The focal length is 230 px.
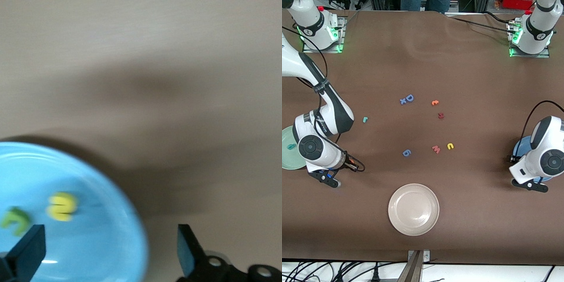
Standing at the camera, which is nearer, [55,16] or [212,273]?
[212,273]

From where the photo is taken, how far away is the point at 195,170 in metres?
0.190

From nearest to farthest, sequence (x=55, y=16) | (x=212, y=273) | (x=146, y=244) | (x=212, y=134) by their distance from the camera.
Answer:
(x=212, y=273)
(x=55, y=16)
(x=212, y=134)
(x=146, y=244)

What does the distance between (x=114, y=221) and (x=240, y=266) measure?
0.439ft

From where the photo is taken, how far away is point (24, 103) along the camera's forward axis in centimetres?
17.2

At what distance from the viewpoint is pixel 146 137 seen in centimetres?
18.1

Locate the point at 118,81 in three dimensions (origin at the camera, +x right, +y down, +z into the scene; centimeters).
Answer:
(-1.7, -4.4, 16.7)

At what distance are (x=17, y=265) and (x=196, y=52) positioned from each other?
0.168 m

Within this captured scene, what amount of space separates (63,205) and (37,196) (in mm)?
25

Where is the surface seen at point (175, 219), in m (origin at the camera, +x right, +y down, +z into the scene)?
(0.031, 0.071, 0.206)

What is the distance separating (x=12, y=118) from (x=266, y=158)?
206 mm

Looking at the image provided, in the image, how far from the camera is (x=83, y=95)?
17.0 centimetres

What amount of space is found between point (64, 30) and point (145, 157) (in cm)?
11.1

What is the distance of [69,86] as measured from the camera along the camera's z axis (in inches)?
6.61

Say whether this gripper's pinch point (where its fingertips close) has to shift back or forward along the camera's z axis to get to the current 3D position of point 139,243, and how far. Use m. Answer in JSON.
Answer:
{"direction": "forward", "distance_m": 0.030}

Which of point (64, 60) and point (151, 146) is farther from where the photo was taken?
point (151, 146)

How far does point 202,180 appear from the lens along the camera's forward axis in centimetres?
19.3

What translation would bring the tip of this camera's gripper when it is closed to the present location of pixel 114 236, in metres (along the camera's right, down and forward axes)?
(-0.003, 0.021, 0.038)

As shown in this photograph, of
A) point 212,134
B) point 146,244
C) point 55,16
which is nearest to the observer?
point 55,16

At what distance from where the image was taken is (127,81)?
0.167m

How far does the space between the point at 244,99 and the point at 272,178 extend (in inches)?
2.82

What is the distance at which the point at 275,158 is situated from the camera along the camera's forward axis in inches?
7.35

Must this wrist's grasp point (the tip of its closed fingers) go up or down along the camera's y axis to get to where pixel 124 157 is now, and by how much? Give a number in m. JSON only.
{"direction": "up", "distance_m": 0.051}

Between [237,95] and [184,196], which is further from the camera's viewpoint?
[184,196]

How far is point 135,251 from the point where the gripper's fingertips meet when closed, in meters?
0.052

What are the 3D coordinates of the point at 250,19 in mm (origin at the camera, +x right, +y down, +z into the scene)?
(71, -80, 154)

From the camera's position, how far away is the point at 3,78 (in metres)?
0.166
